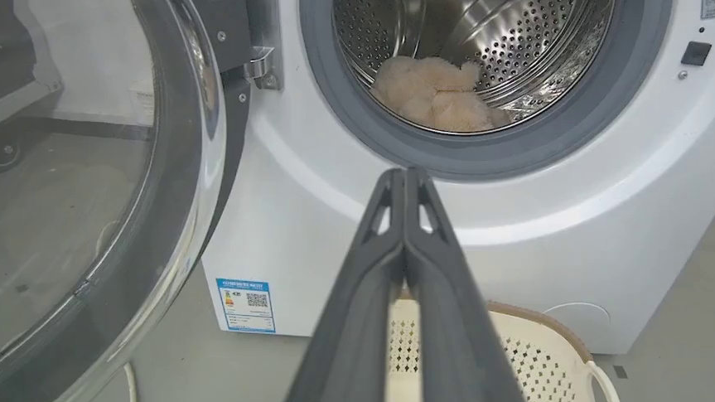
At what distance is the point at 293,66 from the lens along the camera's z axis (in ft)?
1.302

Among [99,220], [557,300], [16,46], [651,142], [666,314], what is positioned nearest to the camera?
[16,46]

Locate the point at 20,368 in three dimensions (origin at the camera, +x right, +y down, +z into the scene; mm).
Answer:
(-202, 100, 275)

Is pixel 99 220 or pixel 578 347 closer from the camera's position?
pixel 99 220

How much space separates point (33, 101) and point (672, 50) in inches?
19.43

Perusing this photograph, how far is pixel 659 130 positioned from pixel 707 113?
1.81 inches

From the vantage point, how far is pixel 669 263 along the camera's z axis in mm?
461

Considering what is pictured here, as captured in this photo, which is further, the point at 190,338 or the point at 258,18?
the point at 190,338

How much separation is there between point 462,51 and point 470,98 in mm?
189

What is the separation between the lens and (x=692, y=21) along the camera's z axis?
312mm

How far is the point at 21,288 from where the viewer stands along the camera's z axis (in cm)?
28.3

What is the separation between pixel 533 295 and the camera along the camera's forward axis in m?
0.520

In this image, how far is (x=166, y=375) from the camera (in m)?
0.620

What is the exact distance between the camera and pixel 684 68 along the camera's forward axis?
33.7cm

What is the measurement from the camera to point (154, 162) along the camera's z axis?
0.994 feet

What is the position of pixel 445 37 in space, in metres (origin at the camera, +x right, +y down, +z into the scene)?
(0.156, -0.298, 0.701)

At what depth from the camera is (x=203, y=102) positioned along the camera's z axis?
22.0cm

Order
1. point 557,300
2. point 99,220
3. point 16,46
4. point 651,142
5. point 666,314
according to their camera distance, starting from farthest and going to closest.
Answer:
point 666,314, point 557,300, point 651,142, point 99,220, point 16,46

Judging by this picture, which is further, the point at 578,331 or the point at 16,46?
the point at 578,331

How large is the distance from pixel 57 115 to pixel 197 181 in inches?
3.62

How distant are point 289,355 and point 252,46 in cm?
45.1

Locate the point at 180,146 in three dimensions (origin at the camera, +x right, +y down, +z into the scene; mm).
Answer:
(-111, -35, 270)

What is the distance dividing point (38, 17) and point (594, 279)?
57.6cm
